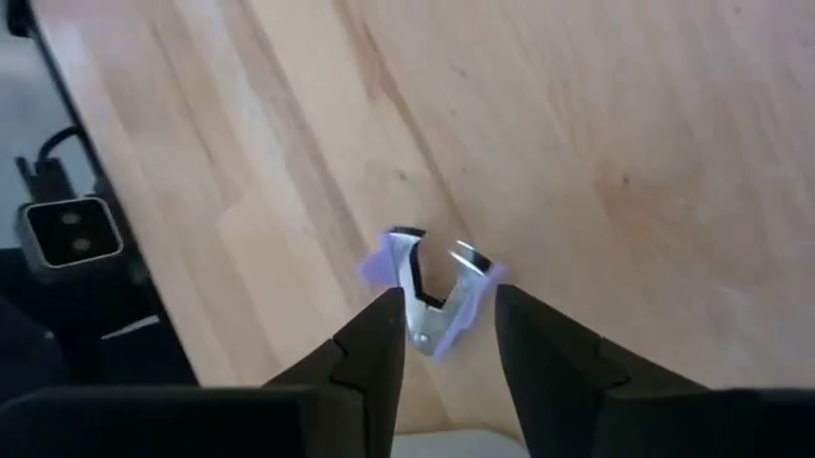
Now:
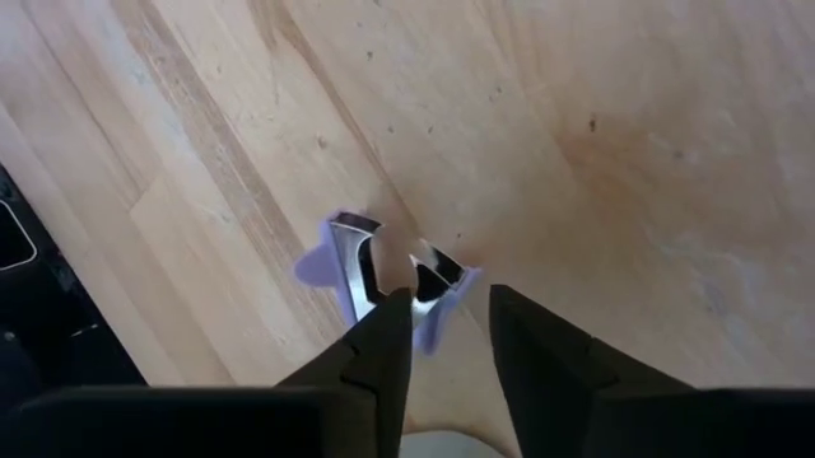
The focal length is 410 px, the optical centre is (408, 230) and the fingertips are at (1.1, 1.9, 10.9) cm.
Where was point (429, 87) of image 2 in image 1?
[500, 141]
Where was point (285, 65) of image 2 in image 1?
[381, 113]
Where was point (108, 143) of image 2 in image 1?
[210, 161]
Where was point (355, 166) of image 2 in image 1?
[428, 195]
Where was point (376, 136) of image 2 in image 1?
[450, 174]
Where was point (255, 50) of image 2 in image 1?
[357, 99]
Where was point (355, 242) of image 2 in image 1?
[407, 248]
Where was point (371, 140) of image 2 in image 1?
[445, 176]
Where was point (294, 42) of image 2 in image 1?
[391, 96]
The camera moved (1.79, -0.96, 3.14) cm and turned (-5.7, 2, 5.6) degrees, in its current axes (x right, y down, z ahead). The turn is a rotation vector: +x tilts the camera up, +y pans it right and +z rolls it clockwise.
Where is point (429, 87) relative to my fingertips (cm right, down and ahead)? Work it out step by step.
Match in image 1: (500, 141)
Lens distortion: small
Corrected for the turn = (500, 141) rotated by (5.7, -2, -5.6) degrees = (476, 90)
Shift in x = 476 - 429 = 47 px
Pixels from centre = 476 - 408 = 68 px
Depth = (focal length · move right - pixels from centre · move ahead) / shift = (410 · 1.79 - 68 · 3.14) / 47 = (733.9 - 213.52) / 47 = 520.38 / 47 = 11.1 cm
Right of the camera = (x - centre x) · depth / focal length = (429 - 408) · 11.1 / 410 = 0.6 cm
Down from the camera = (y - centre y) · depth / focal length = (87 - 230) · 11.1 / 410 = -3.9 cm
Offset = (right, down, depth) - fingertips = (0.6, -3.9, 11.1) - (1.1, 1.9, 10.9) = (-0.5, -5.8, 0.2) cm
Between the fingers? no
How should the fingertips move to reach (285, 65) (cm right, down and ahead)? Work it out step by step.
Match in image 1: (381, 113)
Lens distortion: small
Corrected for the turn = (381, 113) rotated by (5.7, -2, -5.6) degrees = (352, 71)
Shift in x = 352 - 285 = 67 px
Pixels from centre = 352 - 408 = -56 px
Depth = (focal length · move right - pixels from centre · move ahead) / shift = (410 · 1.79 - (-56) · 3.14) / 67 = (733.9 - (-175.84)) / 67 = 909.74 / 67 = 13.6 cm
Right of the camera = (x - centre x) · depth / focal length = (285 - 408) · 13.6 / 410 = -4.1 cm
Down from the camera = (y - centre y) · depth / focal length = (65 - 230) · 13.6 / 410 = -5.5 cm
Offset = (right, down, depth) - fingertips = (-4.1, -5.5, 13.6) - (1.1, 1.9, 10.9) = (-5.2, -7.4, 2.7) cm
Between the fingers? no
